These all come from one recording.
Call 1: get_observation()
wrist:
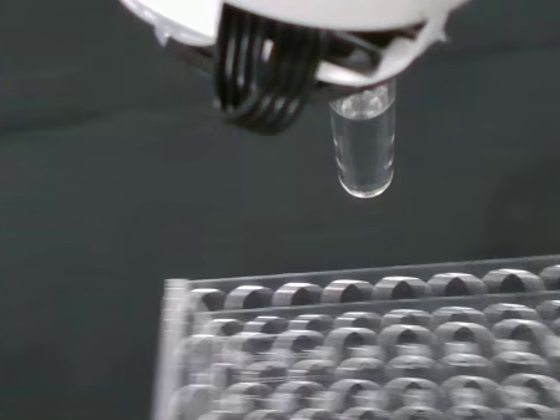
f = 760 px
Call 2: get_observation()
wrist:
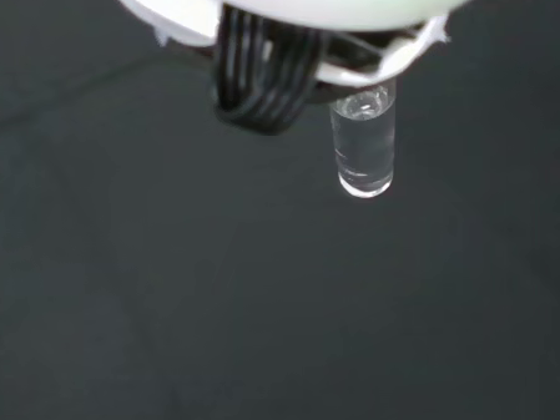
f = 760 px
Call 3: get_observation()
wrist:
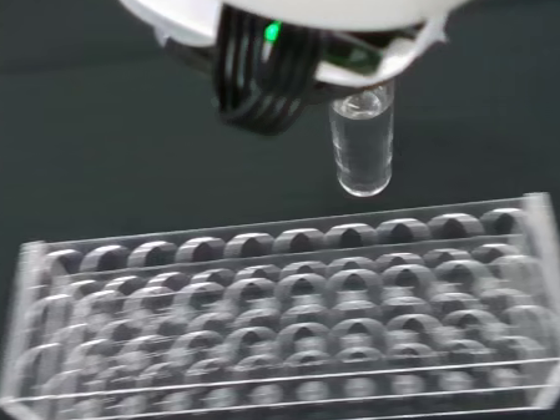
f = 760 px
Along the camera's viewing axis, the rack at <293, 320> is 414 millimetres out.
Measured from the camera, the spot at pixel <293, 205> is 458 millimetres away.
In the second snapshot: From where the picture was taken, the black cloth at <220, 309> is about 452 millimetres away.
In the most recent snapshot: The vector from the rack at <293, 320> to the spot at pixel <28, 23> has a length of 317 millimetres.
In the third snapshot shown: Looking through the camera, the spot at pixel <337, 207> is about 454 millimetres away.
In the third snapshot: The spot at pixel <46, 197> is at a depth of 478 millimetres.
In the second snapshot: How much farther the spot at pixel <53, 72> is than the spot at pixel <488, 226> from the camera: 99 millimetres.
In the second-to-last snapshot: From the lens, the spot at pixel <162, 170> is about 514 millimetres away.
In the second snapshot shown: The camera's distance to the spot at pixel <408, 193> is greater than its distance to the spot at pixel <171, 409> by 73 millimetres.
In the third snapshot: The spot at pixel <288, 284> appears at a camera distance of 425 millimetres.
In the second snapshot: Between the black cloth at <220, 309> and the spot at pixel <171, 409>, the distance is 65 millimetres.
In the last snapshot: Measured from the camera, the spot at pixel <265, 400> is 395 millimetres away.
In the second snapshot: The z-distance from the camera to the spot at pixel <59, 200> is 505 millimetres.
